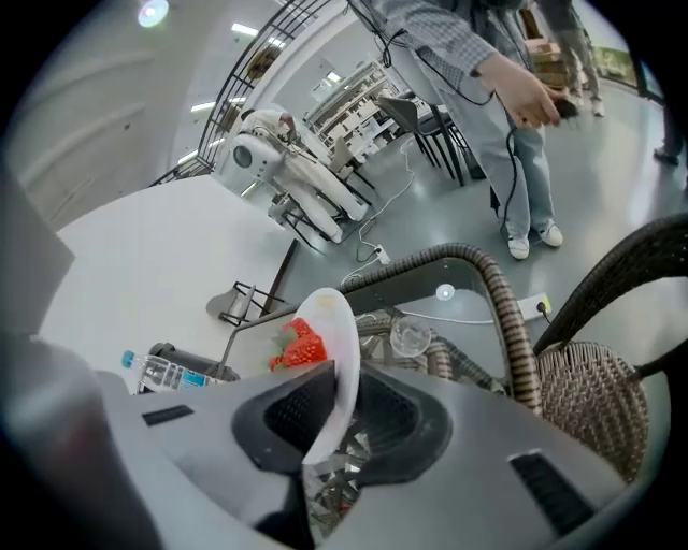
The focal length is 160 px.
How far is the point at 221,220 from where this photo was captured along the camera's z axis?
6.163ft

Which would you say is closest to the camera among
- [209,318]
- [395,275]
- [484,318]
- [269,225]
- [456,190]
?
[395,275]

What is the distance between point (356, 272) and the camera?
125.1 centimetres

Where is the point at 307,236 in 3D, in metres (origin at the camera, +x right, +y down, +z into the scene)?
(-0.607, -0.701, 2.600)

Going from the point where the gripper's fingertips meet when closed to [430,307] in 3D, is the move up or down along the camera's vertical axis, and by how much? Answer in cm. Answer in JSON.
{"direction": "down", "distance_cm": 8.2}

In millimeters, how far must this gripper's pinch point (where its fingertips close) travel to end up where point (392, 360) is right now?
46

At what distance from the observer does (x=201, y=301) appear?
1.441 m

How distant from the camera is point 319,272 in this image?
1.673m

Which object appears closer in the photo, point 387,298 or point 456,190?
point 387,298

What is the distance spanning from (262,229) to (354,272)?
1.891 meters

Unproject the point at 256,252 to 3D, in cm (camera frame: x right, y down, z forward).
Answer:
(-127.5, -37.9, 216.3)

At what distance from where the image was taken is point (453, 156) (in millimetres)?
762

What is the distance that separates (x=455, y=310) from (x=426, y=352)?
676 millimetres

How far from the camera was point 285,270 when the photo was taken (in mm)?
2493

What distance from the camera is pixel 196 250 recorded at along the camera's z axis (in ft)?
5.020

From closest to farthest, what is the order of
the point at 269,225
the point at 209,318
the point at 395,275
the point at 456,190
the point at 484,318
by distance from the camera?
the point at 395,275, the point at 484,318, the point at 456,190, the point at 209,318, the point at 269,225

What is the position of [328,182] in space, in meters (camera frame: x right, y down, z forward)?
(-0.140, -0.837, 1.271)

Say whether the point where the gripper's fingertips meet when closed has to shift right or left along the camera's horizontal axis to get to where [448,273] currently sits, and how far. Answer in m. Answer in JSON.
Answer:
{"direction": "right", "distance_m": 0.093}

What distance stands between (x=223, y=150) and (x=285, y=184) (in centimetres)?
350.2

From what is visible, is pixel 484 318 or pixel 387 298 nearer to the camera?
pixel 387 298

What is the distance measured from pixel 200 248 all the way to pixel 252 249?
69.7 centimetres

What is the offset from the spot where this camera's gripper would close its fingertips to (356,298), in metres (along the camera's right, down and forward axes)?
(0.020, -0.031, 0.078)

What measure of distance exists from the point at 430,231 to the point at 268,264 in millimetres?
2126

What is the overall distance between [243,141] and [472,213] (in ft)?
5.426

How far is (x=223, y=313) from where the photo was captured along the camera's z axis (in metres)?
1.342

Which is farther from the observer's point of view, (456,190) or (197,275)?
(197,275)

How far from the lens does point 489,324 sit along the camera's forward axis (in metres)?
0.482
